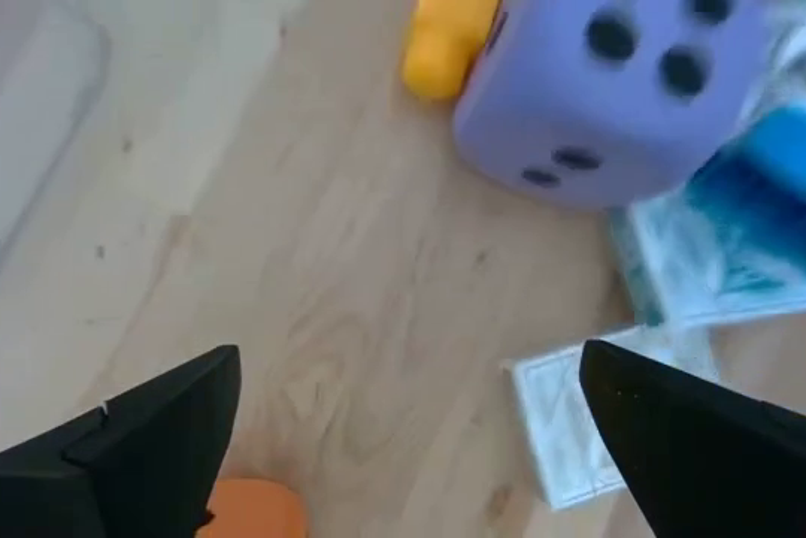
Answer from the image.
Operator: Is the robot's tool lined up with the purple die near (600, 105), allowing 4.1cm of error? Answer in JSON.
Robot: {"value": false}
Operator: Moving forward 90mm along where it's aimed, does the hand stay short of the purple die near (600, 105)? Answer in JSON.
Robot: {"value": false}
